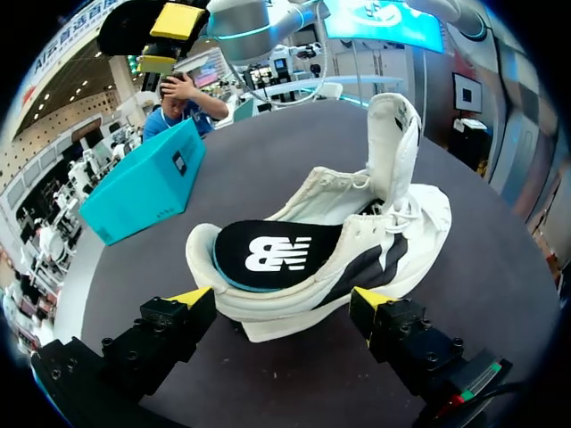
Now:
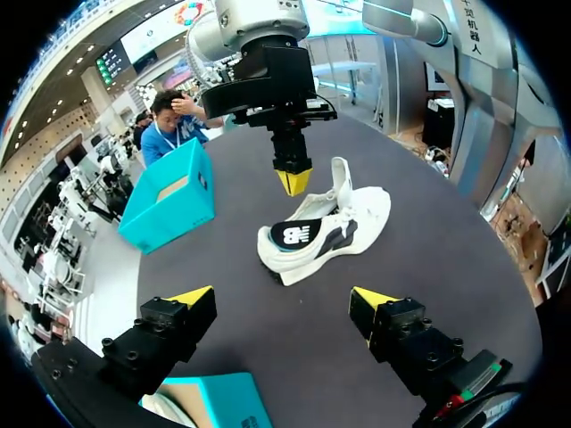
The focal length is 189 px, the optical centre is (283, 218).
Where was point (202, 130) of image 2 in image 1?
[208, 120]
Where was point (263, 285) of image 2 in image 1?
[218, 330]
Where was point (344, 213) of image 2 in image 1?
[391, 217]
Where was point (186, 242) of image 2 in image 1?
[147, 239]
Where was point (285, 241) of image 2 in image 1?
[250, 264]
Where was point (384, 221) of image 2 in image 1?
[440, 245]
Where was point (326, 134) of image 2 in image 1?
[349, 127]
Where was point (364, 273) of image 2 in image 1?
hidden
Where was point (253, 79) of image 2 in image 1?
moved
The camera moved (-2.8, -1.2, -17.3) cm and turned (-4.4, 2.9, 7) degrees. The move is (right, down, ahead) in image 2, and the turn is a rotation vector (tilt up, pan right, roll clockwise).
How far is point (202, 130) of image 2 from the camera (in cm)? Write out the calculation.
Match in image 1: (208, 120)
Lens distortion: too large to triangulate
Estimated depth: about 116.9 cm
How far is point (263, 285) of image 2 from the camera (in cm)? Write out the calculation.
Match in image 1: (218, 330)
Lens distortion: too large to triangulate
Estimated depth: about 35.9 cm
